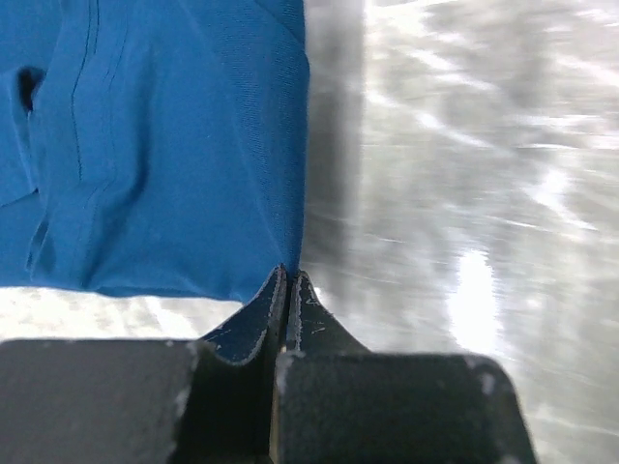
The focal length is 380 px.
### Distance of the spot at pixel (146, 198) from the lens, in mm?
The camera is 227 mm from the spot at pixel (146, 198).

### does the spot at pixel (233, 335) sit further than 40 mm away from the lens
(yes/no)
Yes.

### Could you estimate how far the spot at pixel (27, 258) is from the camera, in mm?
It's about 241 mm away.

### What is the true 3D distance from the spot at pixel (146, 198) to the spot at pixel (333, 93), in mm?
Somewhere around 127 mm.

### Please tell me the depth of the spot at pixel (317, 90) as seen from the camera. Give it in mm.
218 mm, roughly.

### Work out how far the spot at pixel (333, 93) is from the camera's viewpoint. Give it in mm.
216 mm from the camera.

